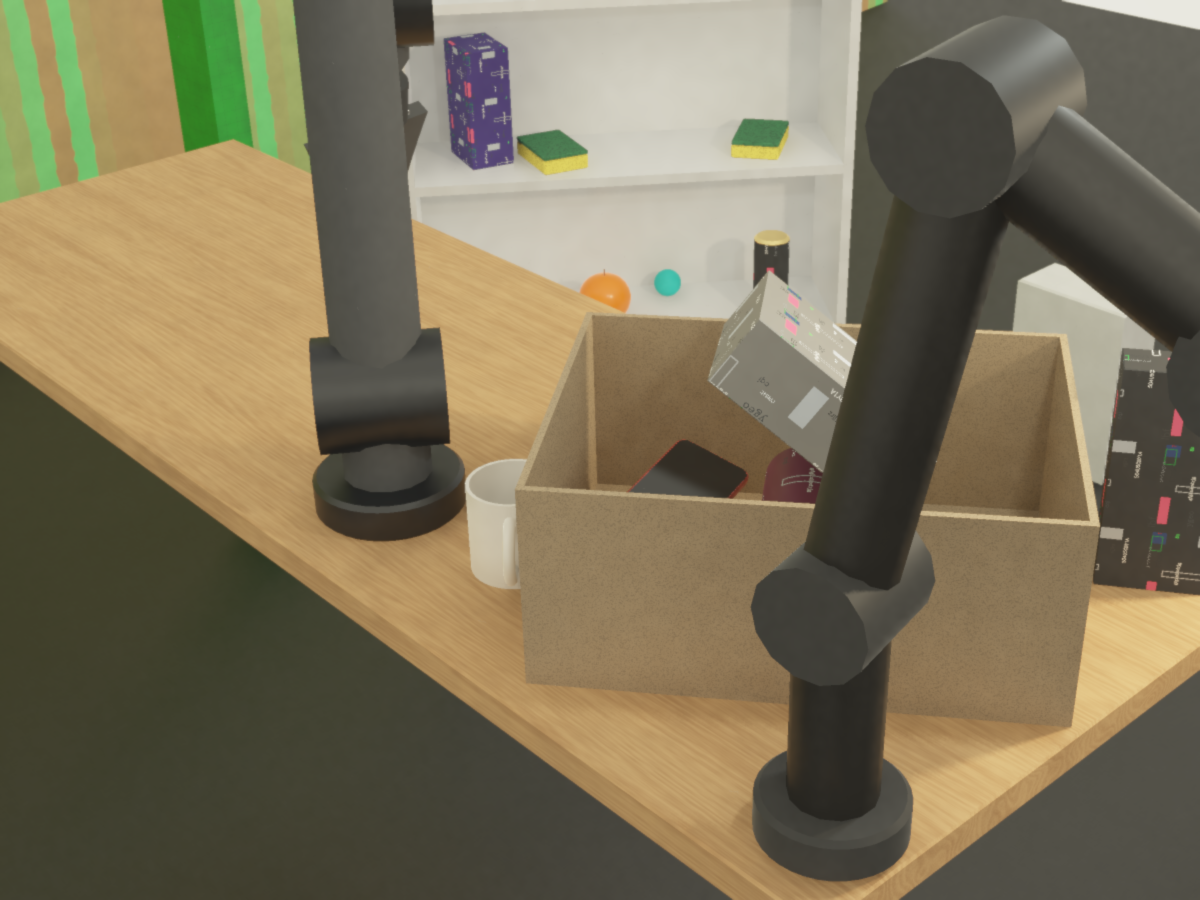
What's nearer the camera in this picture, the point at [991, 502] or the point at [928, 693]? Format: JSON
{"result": "point at [928, 693]"}
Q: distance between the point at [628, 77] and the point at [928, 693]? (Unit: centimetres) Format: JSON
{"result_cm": 151}
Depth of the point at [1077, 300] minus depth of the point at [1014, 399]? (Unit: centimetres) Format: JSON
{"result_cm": 162}
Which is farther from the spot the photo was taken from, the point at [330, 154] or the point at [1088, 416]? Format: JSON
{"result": "point at [1088, 416]"}
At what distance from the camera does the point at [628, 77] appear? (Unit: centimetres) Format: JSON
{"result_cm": 253}
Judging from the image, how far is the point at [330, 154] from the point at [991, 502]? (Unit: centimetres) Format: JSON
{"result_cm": 63}
